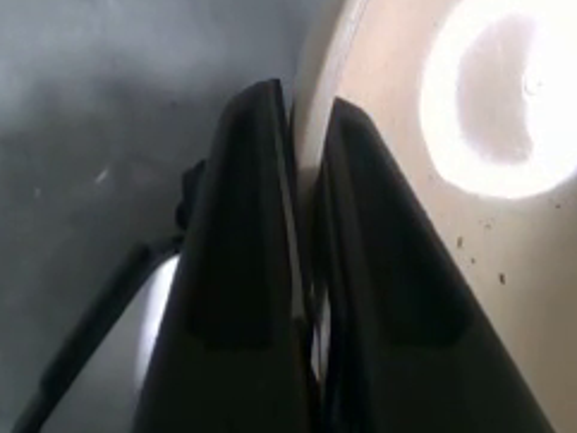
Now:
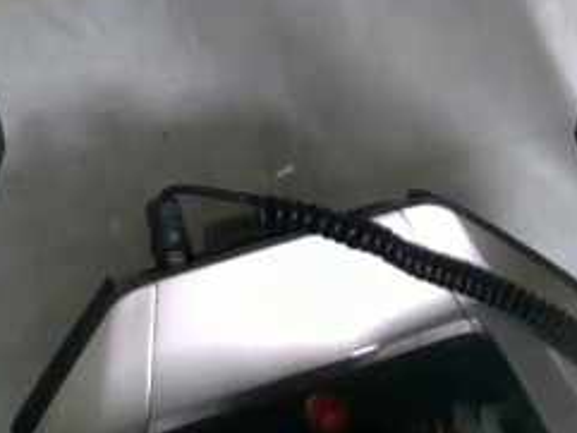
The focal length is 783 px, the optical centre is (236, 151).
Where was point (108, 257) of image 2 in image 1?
[108, 221]
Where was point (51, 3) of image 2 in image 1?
out of view
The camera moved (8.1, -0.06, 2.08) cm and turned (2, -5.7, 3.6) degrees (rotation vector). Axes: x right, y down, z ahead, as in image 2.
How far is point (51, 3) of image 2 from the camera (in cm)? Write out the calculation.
Same point in image 1: out of view, so can't triangulate
Depth ≈ 73.7 cm
